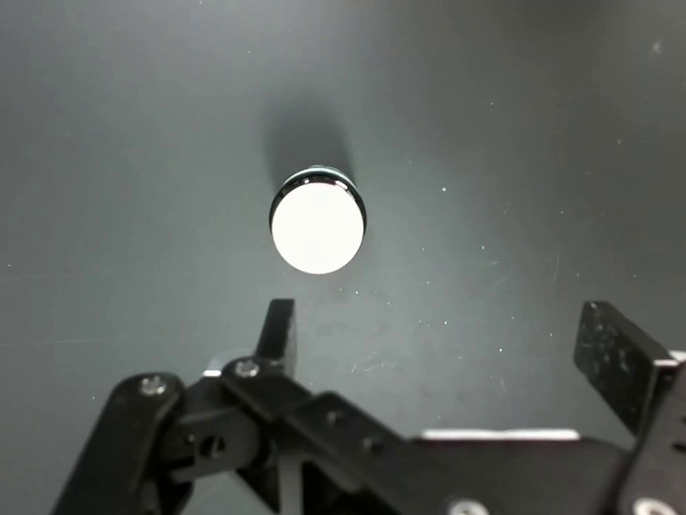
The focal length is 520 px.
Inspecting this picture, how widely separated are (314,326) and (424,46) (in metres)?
0.244

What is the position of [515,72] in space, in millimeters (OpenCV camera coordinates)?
(134, -144, 408)

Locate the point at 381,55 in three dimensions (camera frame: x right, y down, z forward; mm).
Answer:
(29, -154, 400)

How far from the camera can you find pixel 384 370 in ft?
1.540

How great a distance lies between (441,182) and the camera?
16.84 inches

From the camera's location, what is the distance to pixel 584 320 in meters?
0.160

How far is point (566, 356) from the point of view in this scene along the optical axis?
0.473m

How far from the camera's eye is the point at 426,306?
456 mm

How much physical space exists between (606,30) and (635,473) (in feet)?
1.371

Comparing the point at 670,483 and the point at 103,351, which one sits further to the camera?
the point at 103,351

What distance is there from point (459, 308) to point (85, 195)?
32.3cm

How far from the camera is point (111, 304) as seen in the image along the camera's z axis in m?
0.442

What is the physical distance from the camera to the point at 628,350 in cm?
13.1

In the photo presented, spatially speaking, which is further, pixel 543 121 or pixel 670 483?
pixel 543 121

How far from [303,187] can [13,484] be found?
404 mm

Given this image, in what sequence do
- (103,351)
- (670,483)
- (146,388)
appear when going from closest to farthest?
(670,483), (146,388), (103,351)

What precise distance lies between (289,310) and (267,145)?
0.957 feet

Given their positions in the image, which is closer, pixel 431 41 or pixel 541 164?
pixel 431 41

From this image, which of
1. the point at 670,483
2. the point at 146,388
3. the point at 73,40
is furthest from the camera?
the point at 73,40

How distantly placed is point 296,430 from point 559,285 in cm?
41.6

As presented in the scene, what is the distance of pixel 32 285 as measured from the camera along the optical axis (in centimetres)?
43.4

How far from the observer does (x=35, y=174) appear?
0.411 metres

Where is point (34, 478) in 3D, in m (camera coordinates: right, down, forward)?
(-0.279, 0.199, 0.473)
